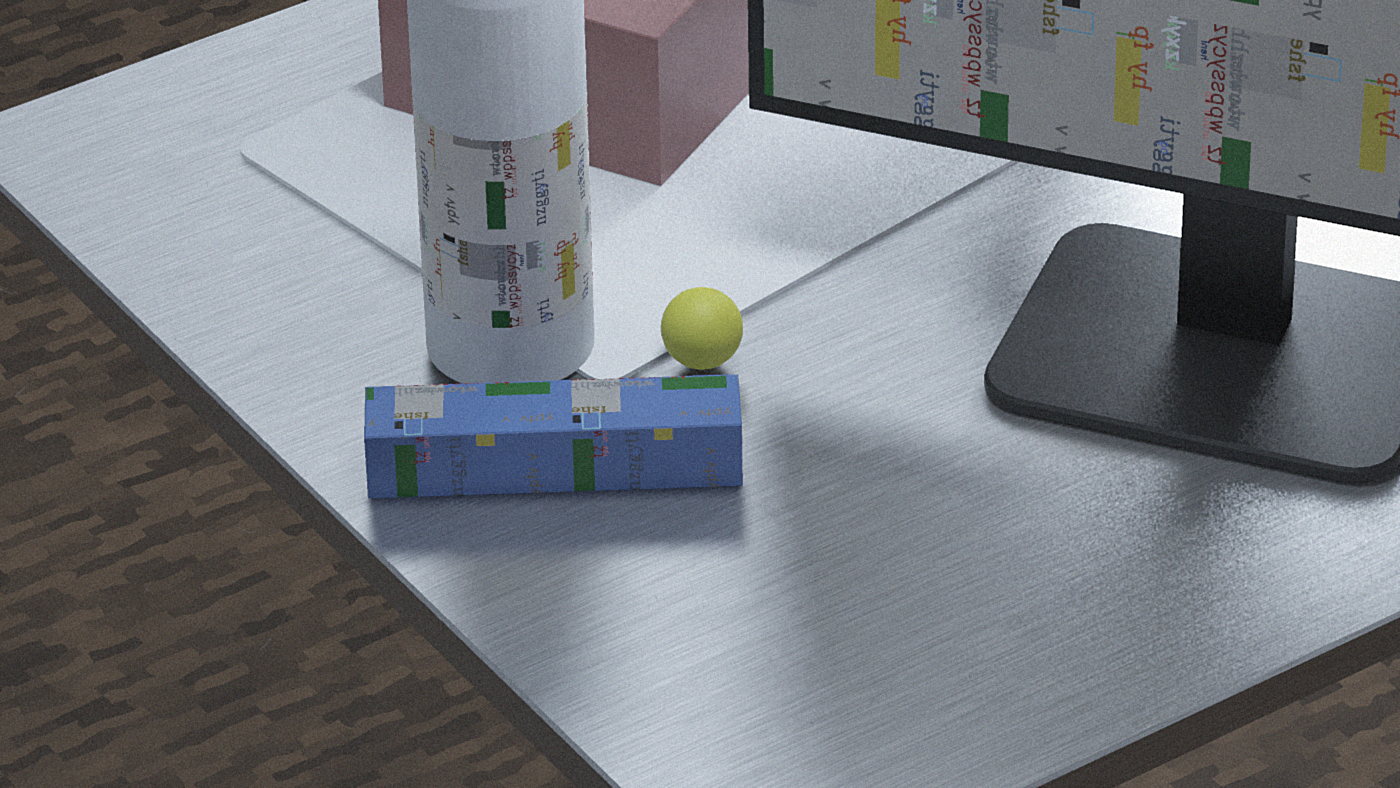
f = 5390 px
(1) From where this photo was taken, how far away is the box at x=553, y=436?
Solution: about 2.69 metres
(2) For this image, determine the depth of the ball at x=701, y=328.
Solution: about 2.76 metres
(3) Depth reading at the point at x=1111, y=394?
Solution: about 2.76 metres
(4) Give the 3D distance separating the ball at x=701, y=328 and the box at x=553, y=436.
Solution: about 0.12 metres
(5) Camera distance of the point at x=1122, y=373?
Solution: about 2.77 metres
